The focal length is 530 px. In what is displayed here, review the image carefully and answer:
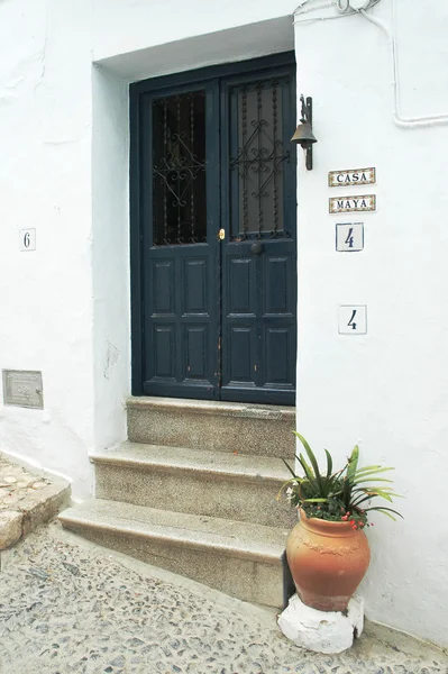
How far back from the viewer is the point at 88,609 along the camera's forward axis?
8.71ft

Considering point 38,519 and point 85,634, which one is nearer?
point 85,634

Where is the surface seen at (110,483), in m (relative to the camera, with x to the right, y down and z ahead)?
(-0.74, 0.96, 3.48)

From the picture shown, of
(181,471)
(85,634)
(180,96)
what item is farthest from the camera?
(180,96)

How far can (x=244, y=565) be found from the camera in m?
2.82

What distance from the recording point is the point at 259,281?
3.56m

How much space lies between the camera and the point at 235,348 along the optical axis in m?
3.65

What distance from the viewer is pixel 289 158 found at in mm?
3436

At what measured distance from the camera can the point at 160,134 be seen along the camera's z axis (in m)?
3.90

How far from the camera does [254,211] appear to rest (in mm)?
3594

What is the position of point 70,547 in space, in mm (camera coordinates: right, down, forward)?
(-898, 1230, 3109)

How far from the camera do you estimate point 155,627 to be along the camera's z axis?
256 cm

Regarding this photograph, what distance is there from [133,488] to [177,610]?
2.98 ft

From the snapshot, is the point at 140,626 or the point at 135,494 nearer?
the point at 140,626

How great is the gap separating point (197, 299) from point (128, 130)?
1.35 metres

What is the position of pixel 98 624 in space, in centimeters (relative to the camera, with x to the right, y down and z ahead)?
(-61, 138, 257)

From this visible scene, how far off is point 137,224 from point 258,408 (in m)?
1.61

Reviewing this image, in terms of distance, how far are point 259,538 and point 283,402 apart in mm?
917

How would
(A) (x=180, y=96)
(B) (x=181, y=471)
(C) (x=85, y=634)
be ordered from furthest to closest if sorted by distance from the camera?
(A) (x=180, y=96)
(B) (x=181, y=471)
(C) (x=85, y=634)

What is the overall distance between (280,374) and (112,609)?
169 centimetres

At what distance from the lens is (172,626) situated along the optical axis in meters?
2.57

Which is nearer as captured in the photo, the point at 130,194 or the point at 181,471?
the point at 181,471

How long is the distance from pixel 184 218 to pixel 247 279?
0.68m
